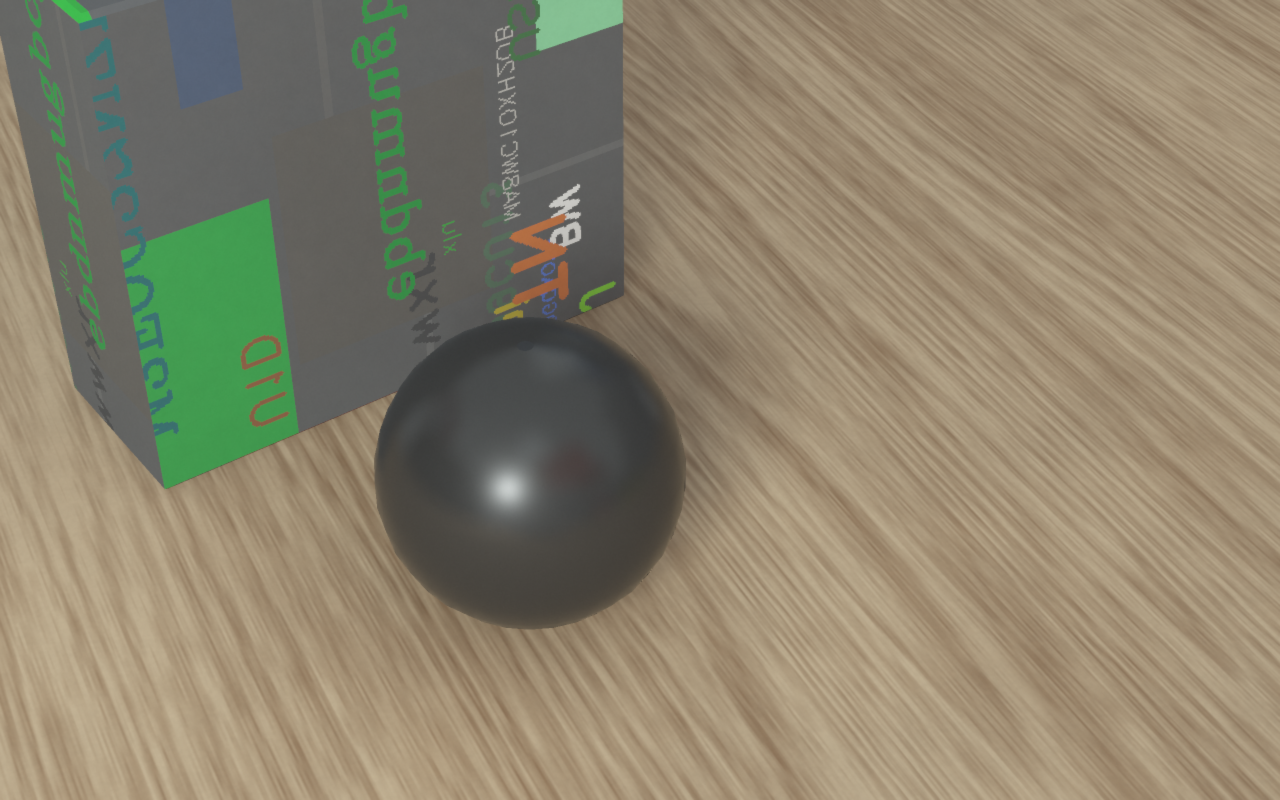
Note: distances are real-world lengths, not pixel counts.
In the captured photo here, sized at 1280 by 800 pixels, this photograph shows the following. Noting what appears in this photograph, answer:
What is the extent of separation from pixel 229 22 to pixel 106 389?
0.06 m

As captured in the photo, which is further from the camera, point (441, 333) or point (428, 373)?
point (441, 333)

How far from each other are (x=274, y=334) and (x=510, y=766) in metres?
0.07

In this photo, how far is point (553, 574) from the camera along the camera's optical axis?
24.2 centimetres

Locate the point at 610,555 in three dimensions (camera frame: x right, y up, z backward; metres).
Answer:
(-0.004, -0.019, -0.244)

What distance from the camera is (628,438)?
0.798 ft

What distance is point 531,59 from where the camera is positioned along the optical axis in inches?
11.32

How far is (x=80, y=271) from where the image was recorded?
0.28 m

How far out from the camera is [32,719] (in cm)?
25.1

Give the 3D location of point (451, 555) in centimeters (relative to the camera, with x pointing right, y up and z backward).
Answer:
(-2.3, -1.9, -24.3)

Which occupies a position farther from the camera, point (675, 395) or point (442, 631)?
point (675, 395)

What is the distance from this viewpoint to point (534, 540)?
0.786 feet

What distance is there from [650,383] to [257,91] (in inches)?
2.53

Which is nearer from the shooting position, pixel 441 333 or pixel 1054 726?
pixel 1054 726

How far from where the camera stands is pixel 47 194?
10.95 inches

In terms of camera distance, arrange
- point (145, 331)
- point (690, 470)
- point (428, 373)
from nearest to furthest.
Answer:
1. point (428, 373)
2. point (145, 331)
3. point (690, 470)

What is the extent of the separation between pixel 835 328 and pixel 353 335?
0.252 feet

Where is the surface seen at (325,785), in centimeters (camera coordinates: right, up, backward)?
(-3.8, -4.6, -24.2)

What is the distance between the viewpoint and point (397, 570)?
0.895 feet

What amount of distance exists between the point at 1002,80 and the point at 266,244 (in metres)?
0.17

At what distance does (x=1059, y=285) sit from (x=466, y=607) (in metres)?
0.13

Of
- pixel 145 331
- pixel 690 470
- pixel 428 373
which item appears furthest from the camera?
pixel 690 470

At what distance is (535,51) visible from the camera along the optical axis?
0.942ft
